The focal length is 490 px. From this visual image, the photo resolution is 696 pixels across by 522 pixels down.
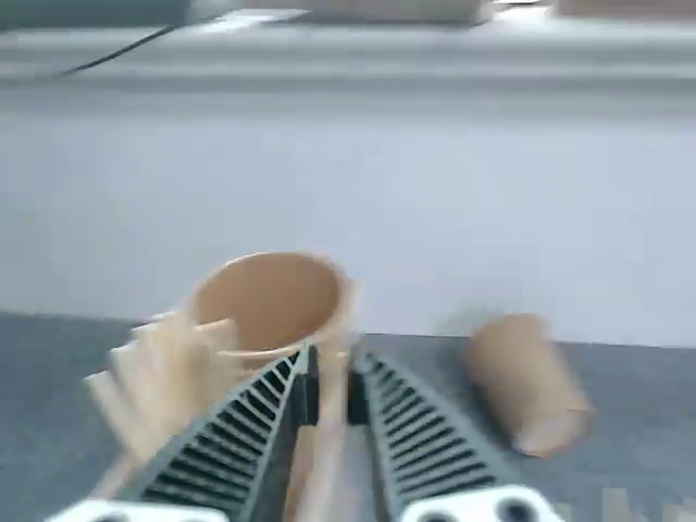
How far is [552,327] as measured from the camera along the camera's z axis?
1.533 ft

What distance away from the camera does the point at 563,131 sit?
0.379 metres

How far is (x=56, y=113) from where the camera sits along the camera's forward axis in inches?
17.87

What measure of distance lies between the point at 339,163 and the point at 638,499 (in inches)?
13.18

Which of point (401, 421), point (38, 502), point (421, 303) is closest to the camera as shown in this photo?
point (401, 421)

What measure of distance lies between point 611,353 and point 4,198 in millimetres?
630

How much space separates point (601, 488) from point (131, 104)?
1.584ft

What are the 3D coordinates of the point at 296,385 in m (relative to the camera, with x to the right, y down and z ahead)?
(-0.015, 0.029, 0.114)

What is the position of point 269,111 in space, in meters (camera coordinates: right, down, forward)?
(-0.078, -0.126, 0.413)

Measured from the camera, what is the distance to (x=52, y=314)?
57.3cm

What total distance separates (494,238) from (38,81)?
430mm

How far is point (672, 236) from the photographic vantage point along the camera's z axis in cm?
40.6

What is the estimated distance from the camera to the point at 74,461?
1.243ft

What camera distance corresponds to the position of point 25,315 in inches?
22.59

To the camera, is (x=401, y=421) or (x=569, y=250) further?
(x=569, y=250)

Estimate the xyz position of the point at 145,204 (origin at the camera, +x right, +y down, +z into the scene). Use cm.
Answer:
(-21.3, -5.6, 48.3)

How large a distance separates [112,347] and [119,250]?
10.1 cm

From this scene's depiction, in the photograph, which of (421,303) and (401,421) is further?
(421,303)

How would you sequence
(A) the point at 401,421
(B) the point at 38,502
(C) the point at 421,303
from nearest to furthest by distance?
(A) the point at 401,421 < (B) the point at 38,502 < (C) the point at 421,303

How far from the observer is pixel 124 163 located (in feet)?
1.528

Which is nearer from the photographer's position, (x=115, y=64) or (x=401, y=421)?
(x=401, y=421)

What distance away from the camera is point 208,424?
0.310 ft

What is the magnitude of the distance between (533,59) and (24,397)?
20.25 inches
